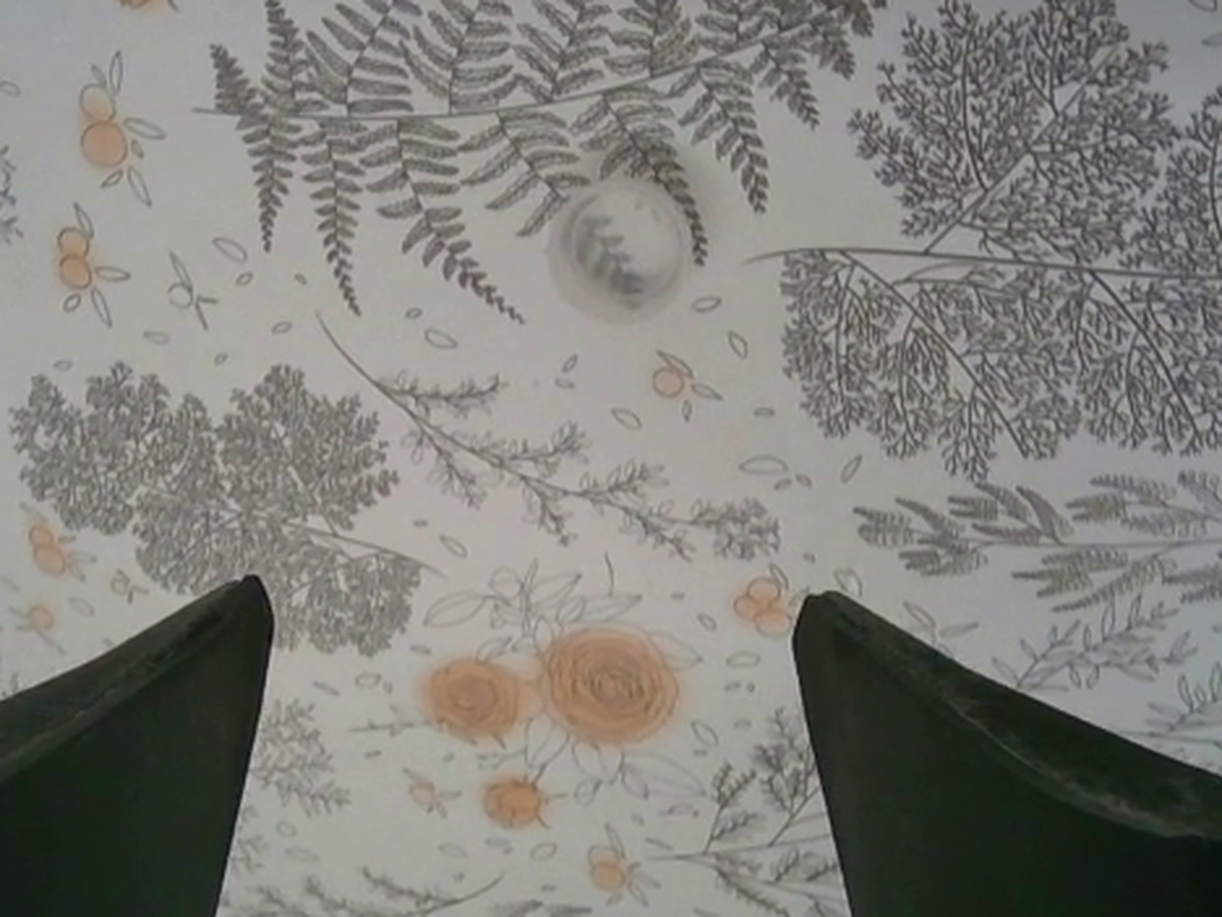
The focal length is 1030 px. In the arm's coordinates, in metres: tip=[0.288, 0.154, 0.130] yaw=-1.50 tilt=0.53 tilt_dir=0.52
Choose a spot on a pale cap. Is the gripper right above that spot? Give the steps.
Pale cap: at (620, 246)
Spot straight below the gripper: (654, 377)
Offset right in the picture ≈ -0.010 m
Offset up in the picture ≈ 0.032 m
Picture right, in the arm's axes = (cos(yaw), sin(yaw)) = (cos(-1.50), sin(-1.50)) = (0.071, -0.997)
Picture up, in the arm's axes = (-sin(yaw), cos(yaw)) = (0.997, 0.071)
Move = offset right × picture right + offset up × picture up = -0.010 × (0.071, -0.997) + 0.032 × (0.997, 0.071) = (0.031, 0.012) m
Target = tip + move = (0.288, 0.154) + (0.031, 0.012) = (0.319, 0.166) m
Distance to move = √(0.031² + 0.012²) = 0.033 m
Lined up (within 0.02 m)? 0.033 ≥ 0.02, so no
